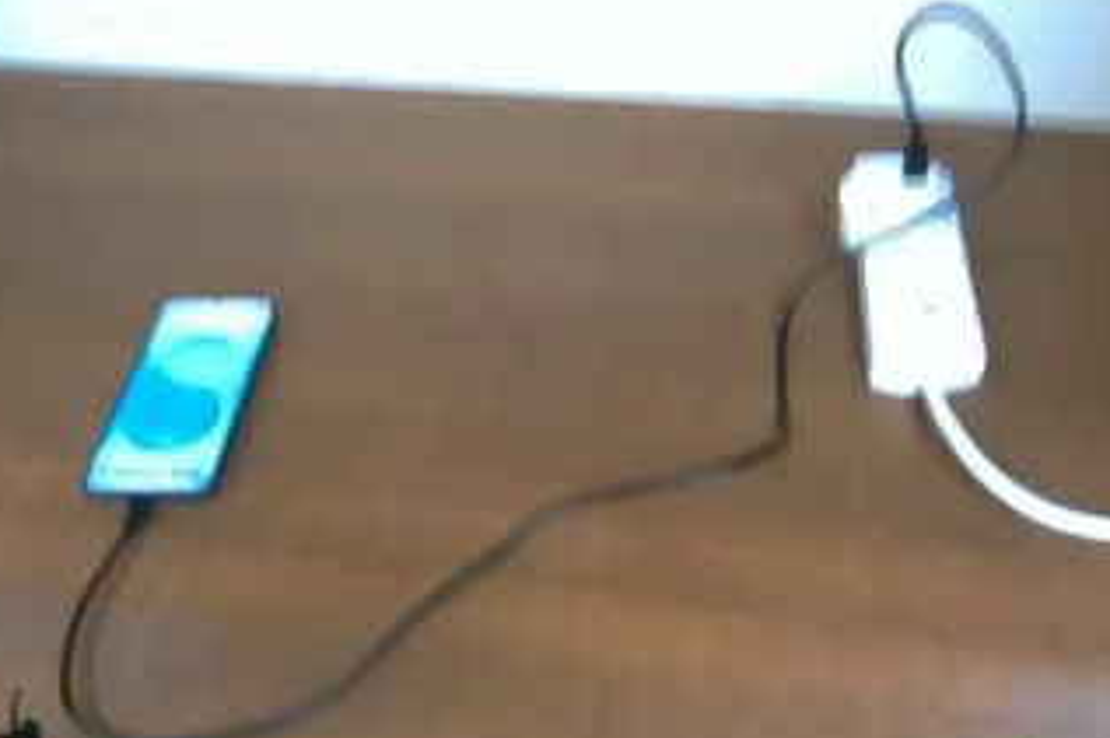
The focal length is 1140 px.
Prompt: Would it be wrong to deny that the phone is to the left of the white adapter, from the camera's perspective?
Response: Yes

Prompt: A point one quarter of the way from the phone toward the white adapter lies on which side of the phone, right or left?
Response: Right

